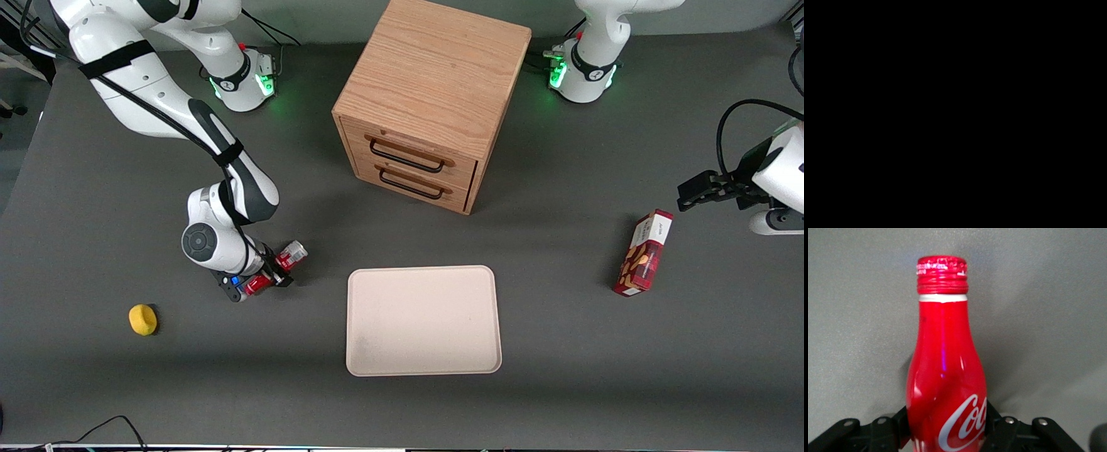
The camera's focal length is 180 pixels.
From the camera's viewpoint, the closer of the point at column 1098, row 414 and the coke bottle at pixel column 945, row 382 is the coke bottle at pixel column 945, row 382.
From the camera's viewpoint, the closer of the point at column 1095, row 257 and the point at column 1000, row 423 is the point at column 1000, row 423.
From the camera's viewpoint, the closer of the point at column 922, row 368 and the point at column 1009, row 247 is the point at column 922, row 368.
